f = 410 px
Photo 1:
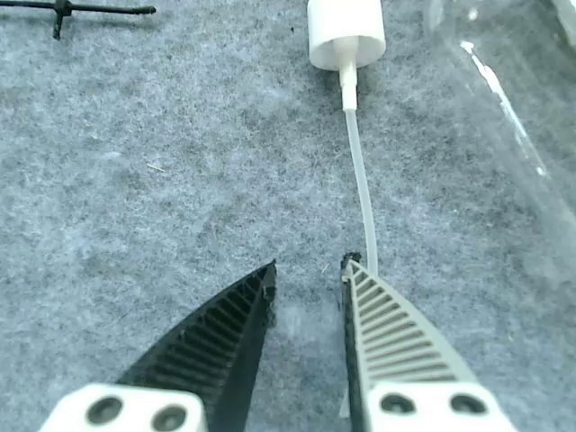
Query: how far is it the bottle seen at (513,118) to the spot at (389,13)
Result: 2.0 in.
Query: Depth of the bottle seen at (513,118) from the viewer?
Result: 4.9 in.
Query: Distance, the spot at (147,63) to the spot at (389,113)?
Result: 3.3 in.
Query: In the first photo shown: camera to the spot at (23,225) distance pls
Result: 5.7 in.
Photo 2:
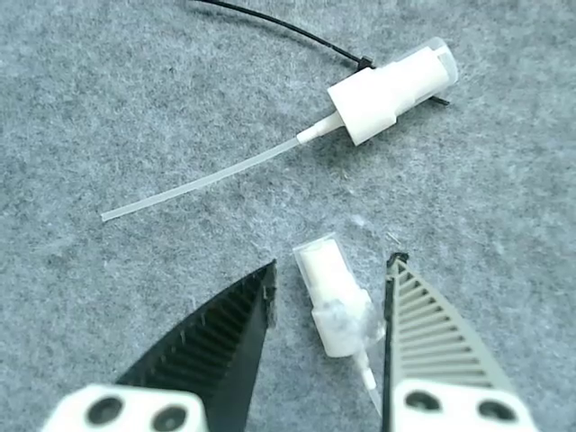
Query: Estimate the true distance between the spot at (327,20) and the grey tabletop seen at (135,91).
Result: 3.3 in.
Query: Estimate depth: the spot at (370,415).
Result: 6.3 in.
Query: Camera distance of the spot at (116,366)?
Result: 6.9 in.
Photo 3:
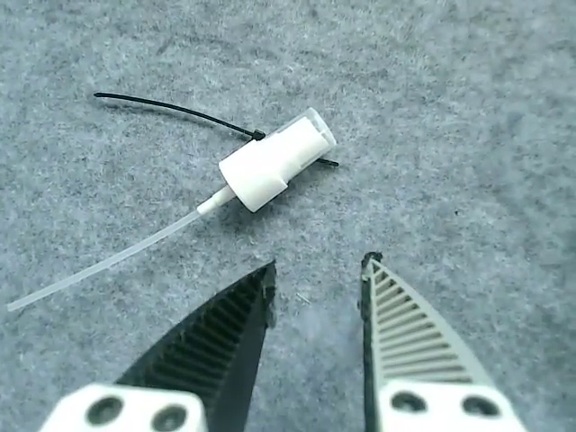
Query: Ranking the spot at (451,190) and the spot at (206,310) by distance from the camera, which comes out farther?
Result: The spot at (451,190).
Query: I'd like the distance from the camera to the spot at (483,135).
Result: 6.1 in.
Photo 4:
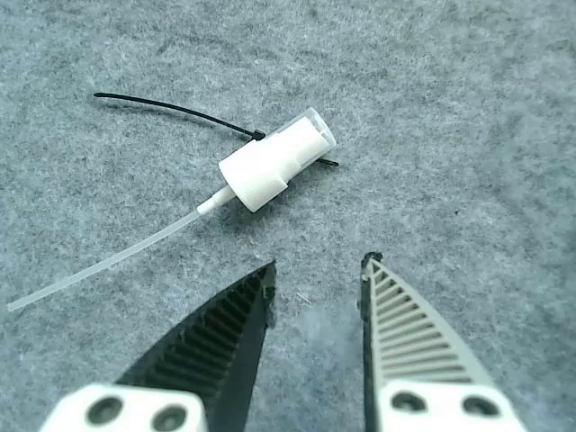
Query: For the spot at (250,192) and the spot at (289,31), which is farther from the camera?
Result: The spot at (289,31).
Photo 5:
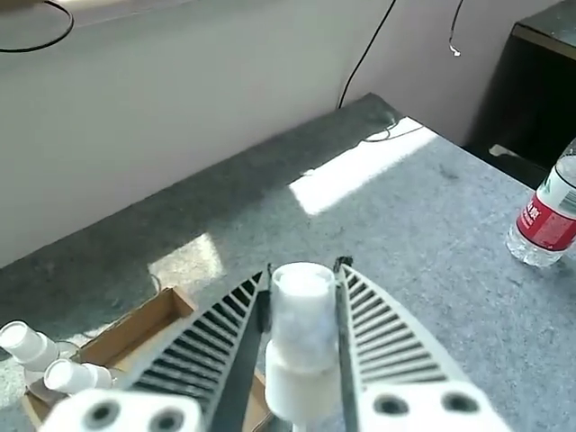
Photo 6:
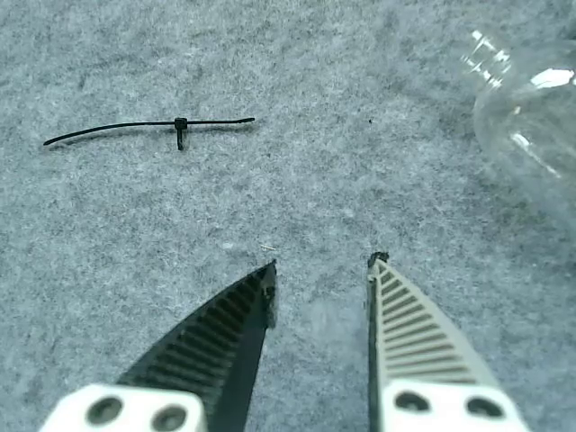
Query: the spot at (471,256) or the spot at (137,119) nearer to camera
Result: The spot at (471,256).
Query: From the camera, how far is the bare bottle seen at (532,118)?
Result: 5.7 in.
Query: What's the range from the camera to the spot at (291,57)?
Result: 6.7 in.
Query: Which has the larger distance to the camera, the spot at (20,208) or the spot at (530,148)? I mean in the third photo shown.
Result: The spot at (20,208).
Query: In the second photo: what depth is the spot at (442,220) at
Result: 6.0 in.
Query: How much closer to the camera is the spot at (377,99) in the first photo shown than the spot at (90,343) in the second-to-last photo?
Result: 9.2 in.
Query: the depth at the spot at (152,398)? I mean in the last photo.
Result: 3.0 in.
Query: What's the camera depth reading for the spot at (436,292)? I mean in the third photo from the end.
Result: 5.9 in.
